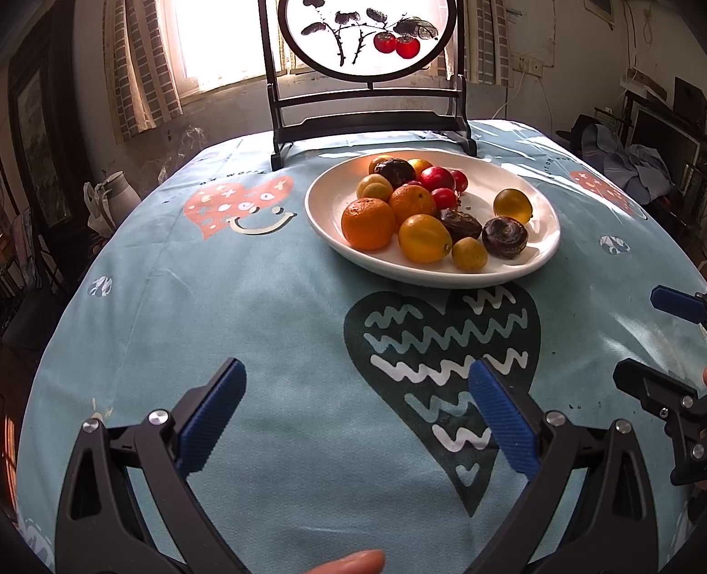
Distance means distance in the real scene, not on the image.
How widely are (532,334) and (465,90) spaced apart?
452 millimetres

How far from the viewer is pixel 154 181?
101.1 cm

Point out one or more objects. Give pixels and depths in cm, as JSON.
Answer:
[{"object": "blue tablecloth", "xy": [220, 319], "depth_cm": 20.1}, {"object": "white plate", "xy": [328, 210], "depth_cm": 27.6}]

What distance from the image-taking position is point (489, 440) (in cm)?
12.7

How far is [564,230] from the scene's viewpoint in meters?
0.25

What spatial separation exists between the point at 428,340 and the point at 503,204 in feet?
0.53

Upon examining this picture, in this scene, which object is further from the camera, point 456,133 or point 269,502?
point 456,133

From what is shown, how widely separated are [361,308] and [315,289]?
0.04 meters

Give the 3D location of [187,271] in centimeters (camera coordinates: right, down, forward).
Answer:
(-16.4, -1.5, 24.0)

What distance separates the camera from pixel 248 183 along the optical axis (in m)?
0.37

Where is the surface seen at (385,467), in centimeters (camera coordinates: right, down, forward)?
(1.6, 9.6, 12.5)

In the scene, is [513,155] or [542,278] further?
[513,155]

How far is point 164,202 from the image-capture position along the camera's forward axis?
1.139 ft

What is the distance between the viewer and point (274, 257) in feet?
0.81

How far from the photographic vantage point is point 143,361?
0.568 ft

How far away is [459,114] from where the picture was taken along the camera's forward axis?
42.5 cm

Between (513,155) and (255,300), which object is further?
(513,155)

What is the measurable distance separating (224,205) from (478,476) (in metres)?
0.38
